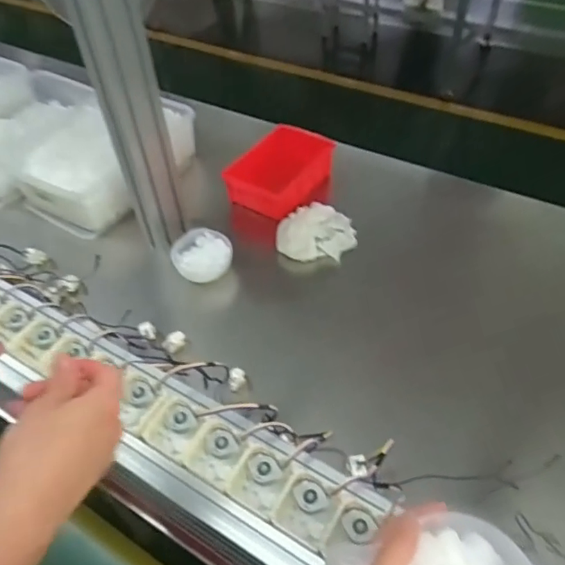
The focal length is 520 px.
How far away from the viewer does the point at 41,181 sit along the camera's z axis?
0.932m

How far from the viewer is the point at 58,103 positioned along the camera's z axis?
120.8 centimetres

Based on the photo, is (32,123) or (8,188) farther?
(32,123)

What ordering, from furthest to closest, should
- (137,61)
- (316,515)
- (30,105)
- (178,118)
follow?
1. (30,105)
2. (178,118)
3. (137,61)
4. (316,515)

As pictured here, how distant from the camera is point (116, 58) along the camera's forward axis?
2.303 feet

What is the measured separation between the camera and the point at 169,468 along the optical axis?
0.508 meters

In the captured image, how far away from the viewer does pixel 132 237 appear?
96.2cm

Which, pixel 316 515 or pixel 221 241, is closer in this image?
pixel 316 515

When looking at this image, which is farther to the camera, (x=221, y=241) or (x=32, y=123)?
(x=32, y=123)

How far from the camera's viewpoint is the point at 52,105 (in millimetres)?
1201

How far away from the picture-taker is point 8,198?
1.009 metres

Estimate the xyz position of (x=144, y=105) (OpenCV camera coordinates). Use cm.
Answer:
(-20.4, -26.3, 76.8)

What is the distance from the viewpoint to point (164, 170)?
85.1 cm

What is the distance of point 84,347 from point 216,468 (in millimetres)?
219

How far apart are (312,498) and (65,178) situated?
73.1 centimetres

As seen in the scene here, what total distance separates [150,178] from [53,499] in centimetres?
59.4

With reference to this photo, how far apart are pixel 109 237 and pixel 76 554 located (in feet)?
2.472

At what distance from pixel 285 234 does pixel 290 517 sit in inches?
20.50

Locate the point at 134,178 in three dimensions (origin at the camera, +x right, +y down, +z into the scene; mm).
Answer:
(-232, -164, 811)

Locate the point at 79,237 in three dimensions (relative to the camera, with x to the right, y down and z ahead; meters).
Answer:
(-0.363, -0.080, 0.925)

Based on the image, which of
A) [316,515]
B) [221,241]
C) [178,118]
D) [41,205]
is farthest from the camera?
[178,118]

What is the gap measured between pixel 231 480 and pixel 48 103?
106.8 cm

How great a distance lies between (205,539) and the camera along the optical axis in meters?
0.519
